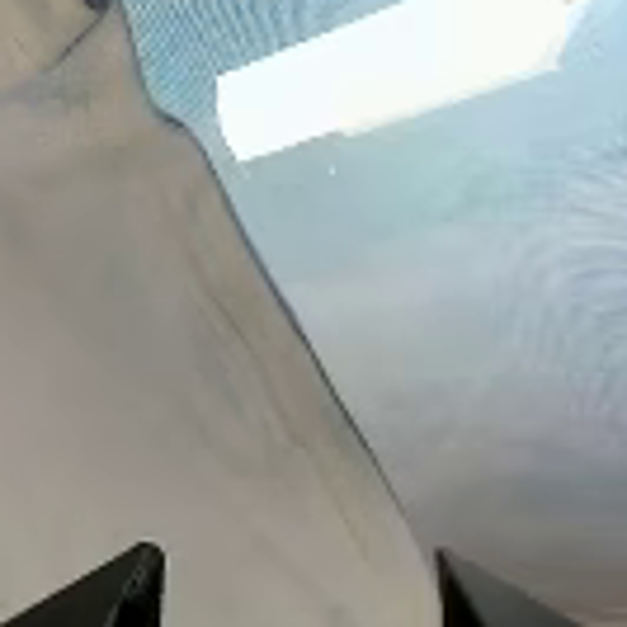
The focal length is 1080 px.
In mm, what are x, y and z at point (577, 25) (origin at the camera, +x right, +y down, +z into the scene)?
(48, -52, 207)

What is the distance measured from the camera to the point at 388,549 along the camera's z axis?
28.1 cm

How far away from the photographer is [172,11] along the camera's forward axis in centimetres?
23.7

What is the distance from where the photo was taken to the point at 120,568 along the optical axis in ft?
0.492

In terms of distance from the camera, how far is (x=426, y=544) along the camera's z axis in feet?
0.903

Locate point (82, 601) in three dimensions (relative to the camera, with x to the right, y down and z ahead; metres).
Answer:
(-0.030, 0.037, 0.136)

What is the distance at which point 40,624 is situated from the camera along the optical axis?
127 mm

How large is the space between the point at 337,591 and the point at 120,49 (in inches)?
6.03

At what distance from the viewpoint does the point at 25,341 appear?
298 millimetres

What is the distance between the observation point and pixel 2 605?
365 mm

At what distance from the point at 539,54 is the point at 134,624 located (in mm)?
132

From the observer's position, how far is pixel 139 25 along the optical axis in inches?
9.48

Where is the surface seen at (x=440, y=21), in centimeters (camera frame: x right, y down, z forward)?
(2.4, -5.6, 21.6)

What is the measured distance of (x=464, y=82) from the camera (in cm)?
22.0
